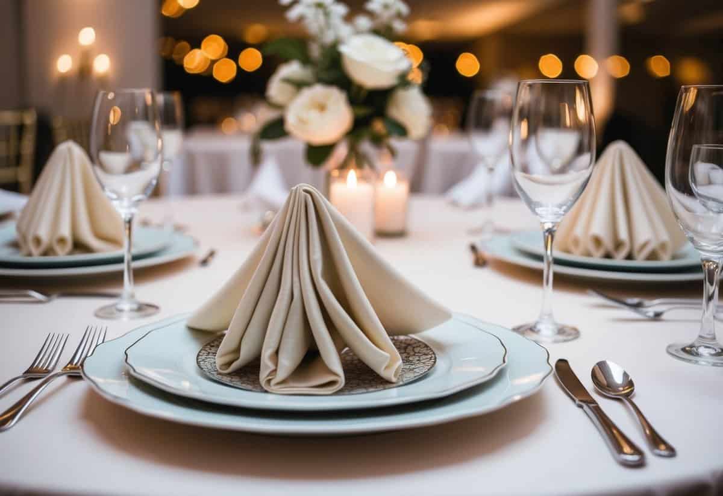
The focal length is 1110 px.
the wine glass at (552, 170) distance from viewpoint	926 millimeters.
proximity winner the patterned plate with floral design at (350, 366) vs the surface at (643, 237)	The patterned plate with floral design at (350, 366).
the stacked plate at (224, 405) depth value	728 millimeters.
the white dinner plate at (321, 423) camera range	697 millimeters.
deeper object, the surface at (72, 423) vs the surface at (705, 191)	The surface at (705, 191).
range to the surface at (412, 317)	838 millimeters.
